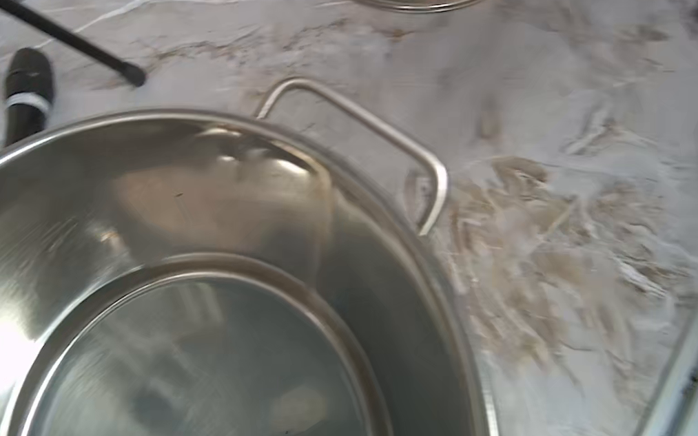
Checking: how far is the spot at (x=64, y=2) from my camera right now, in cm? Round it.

49

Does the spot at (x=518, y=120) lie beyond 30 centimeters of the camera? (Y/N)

Y

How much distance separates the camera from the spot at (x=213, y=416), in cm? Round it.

31

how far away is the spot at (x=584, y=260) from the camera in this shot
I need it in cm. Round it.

41

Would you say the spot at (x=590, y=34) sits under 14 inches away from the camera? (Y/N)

N

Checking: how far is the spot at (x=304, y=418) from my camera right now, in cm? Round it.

32

